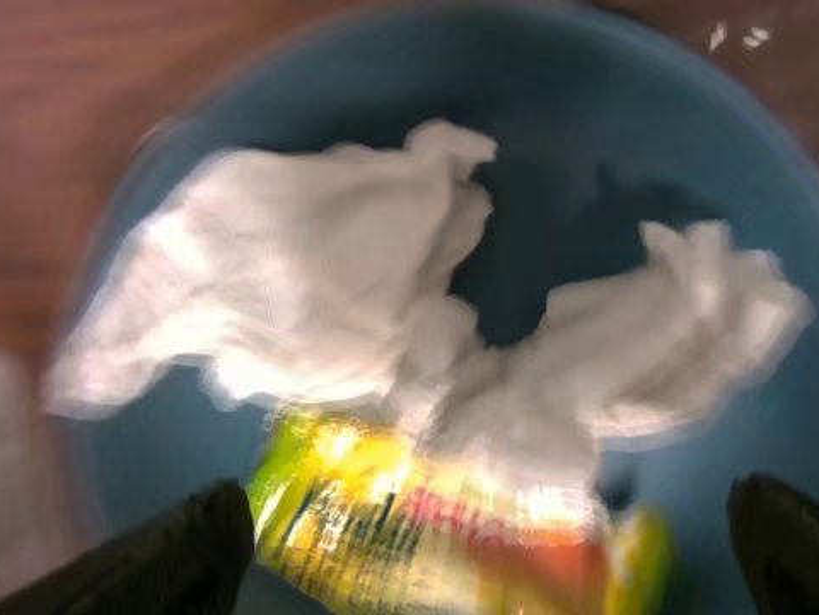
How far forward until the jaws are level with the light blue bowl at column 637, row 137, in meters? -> 0.078 m or so.
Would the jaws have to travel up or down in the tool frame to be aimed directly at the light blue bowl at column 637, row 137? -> You'd move up.
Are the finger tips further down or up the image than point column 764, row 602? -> The finger tips are further up in the image.
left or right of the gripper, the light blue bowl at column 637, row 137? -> Hmm, right.
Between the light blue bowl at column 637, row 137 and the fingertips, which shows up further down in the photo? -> In the photo, the fingertips appear further down.
